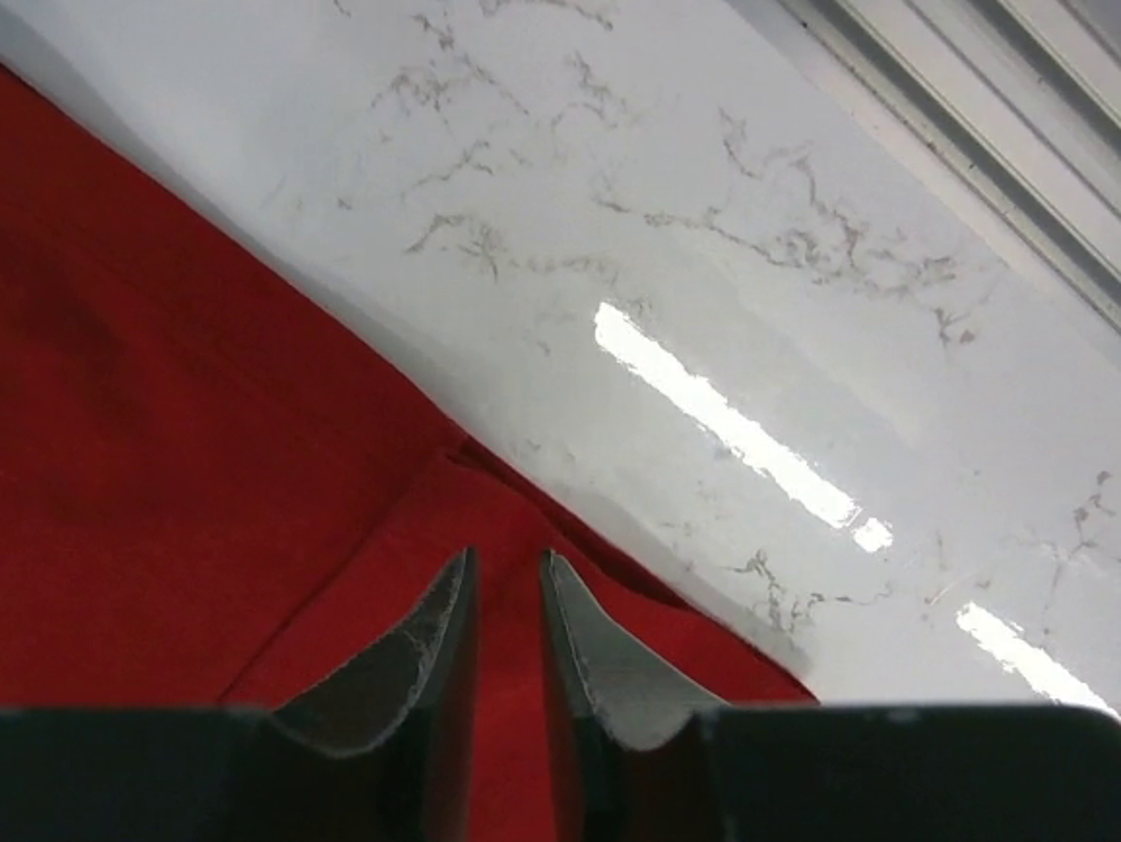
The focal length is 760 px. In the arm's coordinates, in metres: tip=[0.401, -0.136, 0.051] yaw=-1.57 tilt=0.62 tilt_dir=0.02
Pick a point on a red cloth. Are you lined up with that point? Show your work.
Red cloth: at (177, 493)
Going straight down, the gripper lands at: (509, 523)
Gap right in the image ≈ -0.075 m
Gap up in the image ≈ 0.009 m
Image right, in the arm's axes = (cos(yaw), sin(yaw)) = (cos(-1.57), sin(-1.57)) = (0.001, -1.000)
Image up, in the arm's axes = (-sin(yaw), cos(yaw)) = (1.000, 0.001)
Move = gap right × image right + gap up × image up = -0.075 × (0.001, -1.000) + 0.009 × (1.000, 0.001) = (0.009, 0.075) m
Target = tip + move = (0.401, -0.136) + (0.009, 0.075) = (0.410, -0.061) m
Distance to move = √(0.009² + 0.075²) = 0.076 m
Lined up (within 0.02 m)? 0.076 ≥ 0.02, so no
